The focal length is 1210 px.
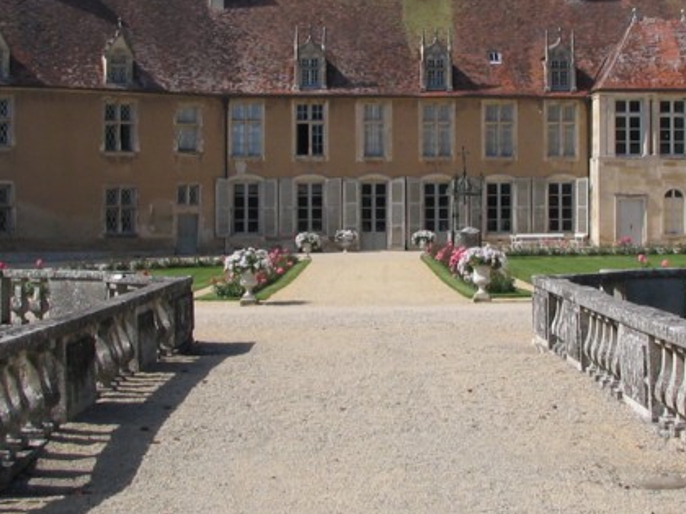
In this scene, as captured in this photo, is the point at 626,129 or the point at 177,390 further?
the point at 626,129

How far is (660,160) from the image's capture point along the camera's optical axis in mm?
36200

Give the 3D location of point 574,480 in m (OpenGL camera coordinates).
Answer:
(1.36, -1.31, -7.07)

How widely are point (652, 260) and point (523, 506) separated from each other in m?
24.5

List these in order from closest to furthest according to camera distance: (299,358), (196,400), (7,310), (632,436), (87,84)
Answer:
(632,436) → (196,400) → (299,358) → (7,310) → (87,84)

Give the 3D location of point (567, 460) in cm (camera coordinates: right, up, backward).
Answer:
(142, -129, -760)

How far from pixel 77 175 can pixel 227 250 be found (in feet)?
16.2

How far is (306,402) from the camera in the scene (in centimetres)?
1011

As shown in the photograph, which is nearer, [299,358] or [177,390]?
[177,390]

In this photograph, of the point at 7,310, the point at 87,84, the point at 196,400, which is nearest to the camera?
the point at 196,400

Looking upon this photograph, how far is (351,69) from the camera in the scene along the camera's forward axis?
123 feet

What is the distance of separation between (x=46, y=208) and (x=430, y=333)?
23.2m

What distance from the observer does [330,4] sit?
128 feet

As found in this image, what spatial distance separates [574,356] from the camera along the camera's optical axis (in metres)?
12.0

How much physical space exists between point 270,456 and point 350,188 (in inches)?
1167

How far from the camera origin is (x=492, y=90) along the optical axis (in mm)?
36959

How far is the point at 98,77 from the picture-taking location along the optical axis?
36.1 m

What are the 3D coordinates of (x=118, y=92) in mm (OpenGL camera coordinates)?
(-6671, 4914, -36170)

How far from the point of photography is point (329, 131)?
37.3 meters

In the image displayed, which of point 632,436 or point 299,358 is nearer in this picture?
point 632,436

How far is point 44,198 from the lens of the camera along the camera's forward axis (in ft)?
118

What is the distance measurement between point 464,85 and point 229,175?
779 centimetres

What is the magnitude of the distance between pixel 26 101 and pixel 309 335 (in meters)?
22.8
